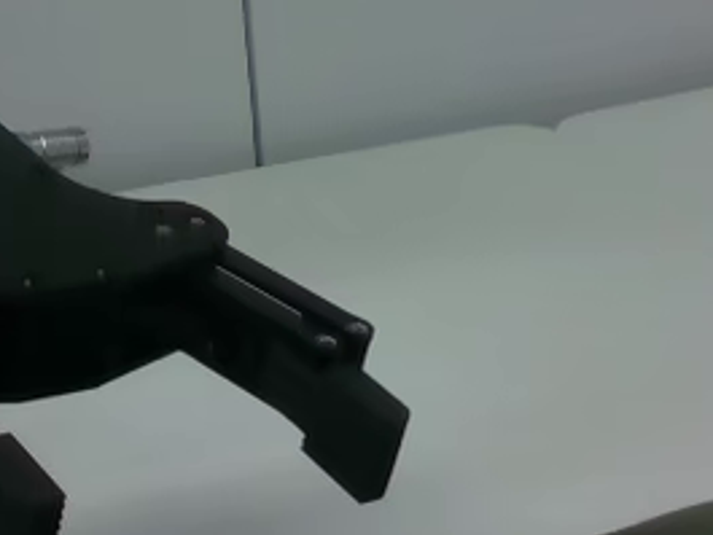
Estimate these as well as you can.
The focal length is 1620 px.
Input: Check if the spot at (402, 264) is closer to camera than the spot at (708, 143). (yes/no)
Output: Yes.
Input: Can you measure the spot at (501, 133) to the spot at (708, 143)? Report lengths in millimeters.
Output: 111 millimeters.
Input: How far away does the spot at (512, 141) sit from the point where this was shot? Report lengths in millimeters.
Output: 896 millimeters.
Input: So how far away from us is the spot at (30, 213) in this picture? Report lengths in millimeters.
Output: 350 millimeters.
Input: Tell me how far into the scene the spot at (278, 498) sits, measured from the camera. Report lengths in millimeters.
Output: 530 millimeters.
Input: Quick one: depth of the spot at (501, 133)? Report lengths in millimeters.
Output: 909 millimeters.
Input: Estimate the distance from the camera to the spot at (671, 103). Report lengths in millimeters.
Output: 943 millimeters.
